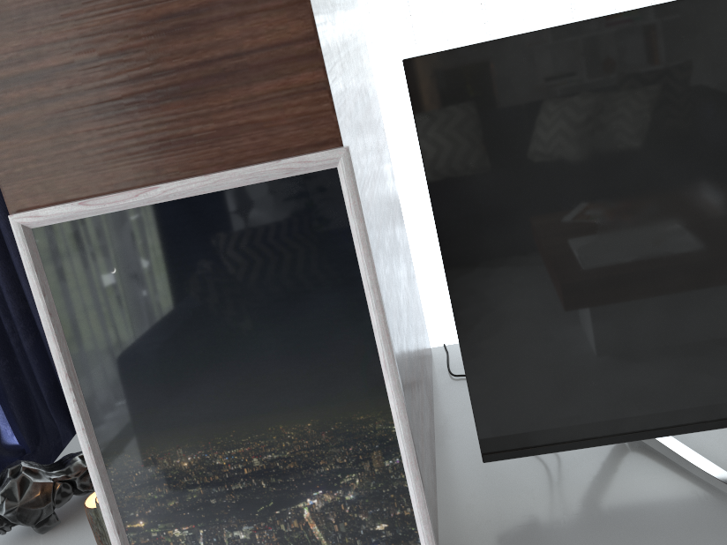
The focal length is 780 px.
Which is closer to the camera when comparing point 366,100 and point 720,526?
point 720,526

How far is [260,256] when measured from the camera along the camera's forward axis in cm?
110

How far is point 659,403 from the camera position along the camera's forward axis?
4.32ft

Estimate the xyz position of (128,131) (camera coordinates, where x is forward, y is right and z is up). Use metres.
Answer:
(1.06, -0.33, 0.19)

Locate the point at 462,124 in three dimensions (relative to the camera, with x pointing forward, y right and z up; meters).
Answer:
(1.18, 0.15, 0.23)

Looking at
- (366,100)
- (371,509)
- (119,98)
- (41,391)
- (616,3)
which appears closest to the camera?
(119,98)

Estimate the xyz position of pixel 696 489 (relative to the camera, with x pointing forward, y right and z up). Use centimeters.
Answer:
(133, 55, -36)

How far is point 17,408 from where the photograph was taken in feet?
9.46

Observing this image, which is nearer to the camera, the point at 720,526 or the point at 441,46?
the point at 720,526

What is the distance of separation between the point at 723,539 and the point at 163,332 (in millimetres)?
895

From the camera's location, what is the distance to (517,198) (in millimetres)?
1213

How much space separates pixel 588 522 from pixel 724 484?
9.0 inches

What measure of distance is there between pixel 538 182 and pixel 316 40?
42cm

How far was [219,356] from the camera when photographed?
115 cm

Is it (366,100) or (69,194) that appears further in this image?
(366,100)

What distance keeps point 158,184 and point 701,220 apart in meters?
0.82

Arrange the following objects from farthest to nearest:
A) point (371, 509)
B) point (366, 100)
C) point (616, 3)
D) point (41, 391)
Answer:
point (41, 391) → point (616, 3) → point (366, 100) → point (371, 509)

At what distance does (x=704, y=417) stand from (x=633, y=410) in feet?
0.38

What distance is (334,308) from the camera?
112 cm

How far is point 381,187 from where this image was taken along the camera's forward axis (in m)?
1.49

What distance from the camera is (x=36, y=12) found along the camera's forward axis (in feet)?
3.34

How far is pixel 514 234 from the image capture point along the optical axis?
123 cm

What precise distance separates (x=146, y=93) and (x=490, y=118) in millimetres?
506
